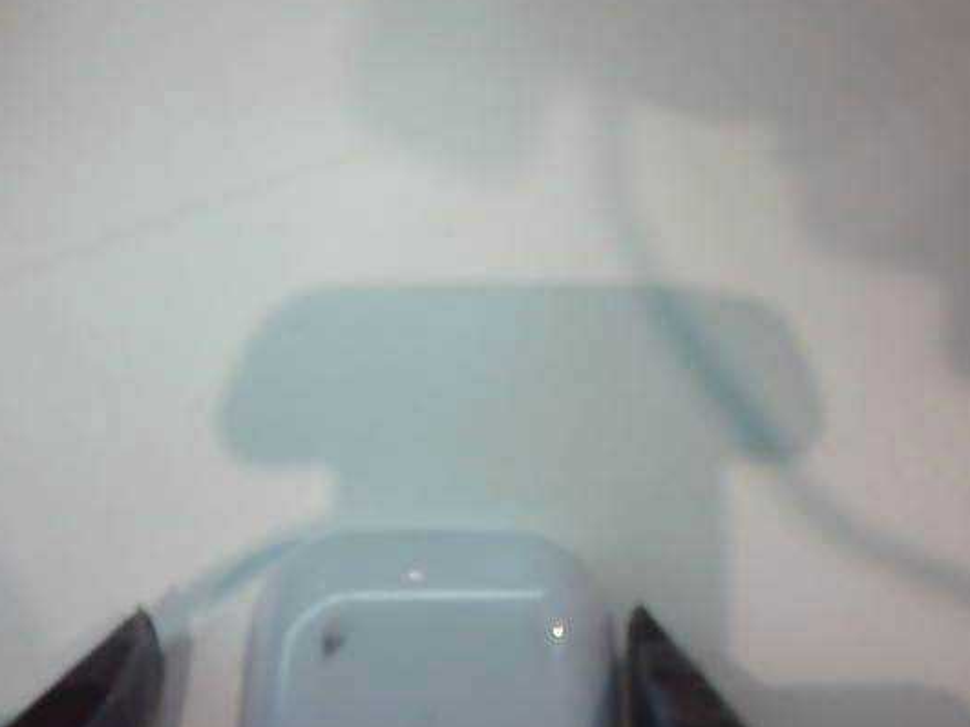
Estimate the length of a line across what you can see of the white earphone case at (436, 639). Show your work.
Actual size ≈ 4.6 cm
Opposite edges: (247, 639), (611, 639)
Apparent size = 611 - 247 = 364 px
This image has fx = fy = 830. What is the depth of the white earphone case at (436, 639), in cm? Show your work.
Distance from the camera = focal length * actual size / apparent size = 830 * 4.6 / 364 = 10.5 cm
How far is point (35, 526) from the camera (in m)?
0.11
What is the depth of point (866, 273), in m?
0.13
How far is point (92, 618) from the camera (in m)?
0.11
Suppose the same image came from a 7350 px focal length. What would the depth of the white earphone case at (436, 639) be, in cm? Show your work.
Distance from the camera = focal length * actual size / apparent size = 7350 * 4.6 / 364 = 92.9 cm
